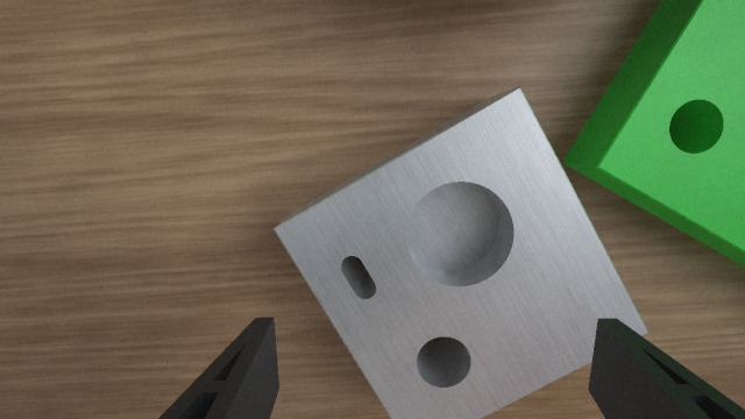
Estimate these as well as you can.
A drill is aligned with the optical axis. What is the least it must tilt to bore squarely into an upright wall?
approx. 81°

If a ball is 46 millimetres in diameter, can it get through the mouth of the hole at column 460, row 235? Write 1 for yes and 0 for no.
0

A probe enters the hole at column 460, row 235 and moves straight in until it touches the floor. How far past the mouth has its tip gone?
approx. 17 millimetres

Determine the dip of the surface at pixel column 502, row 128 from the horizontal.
approx. 0°

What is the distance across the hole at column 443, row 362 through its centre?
approx. 17 millimetres

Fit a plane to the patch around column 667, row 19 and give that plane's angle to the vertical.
approx. 0°

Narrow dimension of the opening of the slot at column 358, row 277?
approx. 7 millimetres

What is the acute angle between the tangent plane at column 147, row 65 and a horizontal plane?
approx. 0°

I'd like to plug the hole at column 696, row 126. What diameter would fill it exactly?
approx. 16 millimetres

